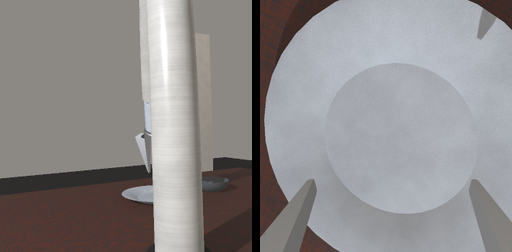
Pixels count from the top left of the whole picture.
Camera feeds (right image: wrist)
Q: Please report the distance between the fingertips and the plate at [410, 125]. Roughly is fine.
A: 6 cm in a straight line.
